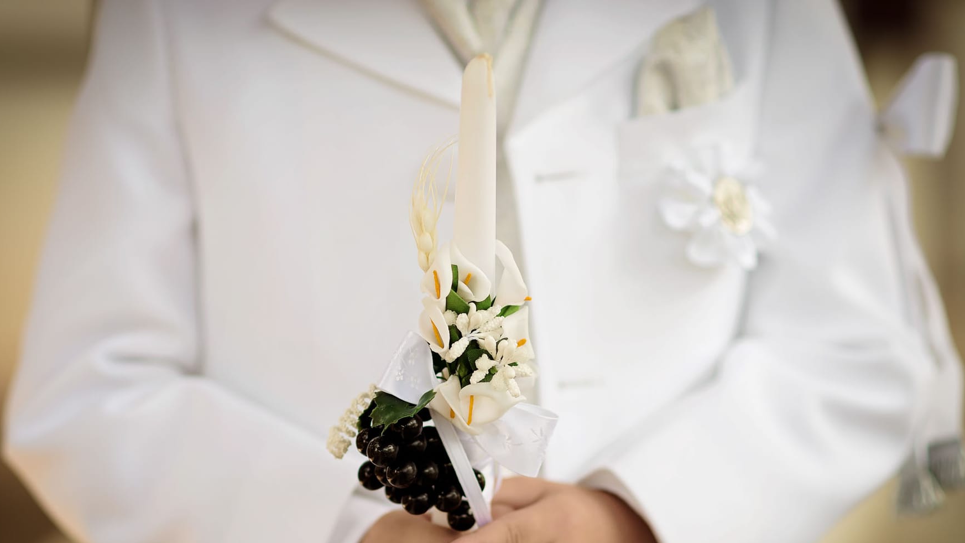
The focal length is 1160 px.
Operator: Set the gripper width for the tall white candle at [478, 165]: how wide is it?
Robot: About 0.5 in
